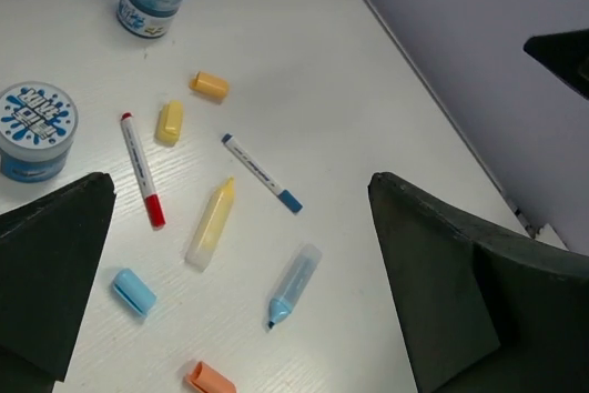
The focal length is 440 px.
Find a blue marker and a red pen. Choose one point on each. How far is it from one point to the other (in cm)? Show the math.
Blue marker: at (296, 279), depth ~ 46.2 cm
Red pen: at (134, 145), depth ~ 44.2 cm
Gap across the image ~ 21.9 cm
Depth gap = 46.2 - 44.2 = 2.0 cm
Distance = sqrt(gap across the image**2 + depth gap**2) = sqrt(21.9**2 + 2.0**2) = 22.0 cm
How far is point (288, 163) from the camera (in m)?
0.54
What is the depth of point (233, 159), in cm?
49.8
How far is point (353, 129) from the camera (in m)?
0.62
